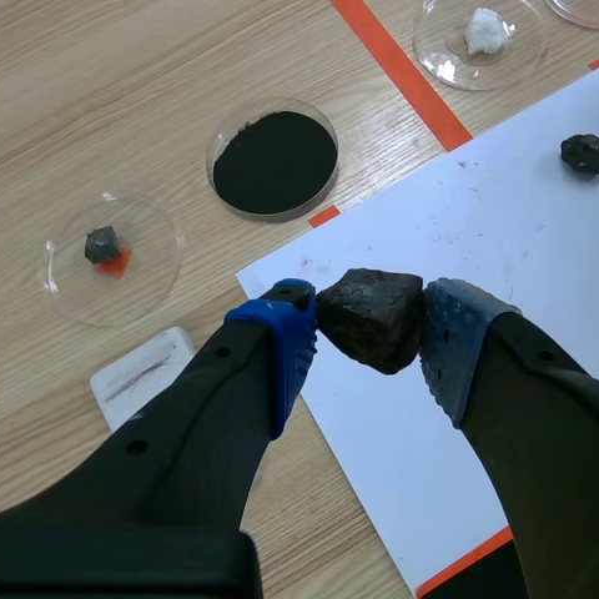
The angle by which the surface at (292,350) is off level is 82°.
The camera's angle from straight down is 20°.
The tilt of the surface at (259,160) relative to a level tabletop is 2°.
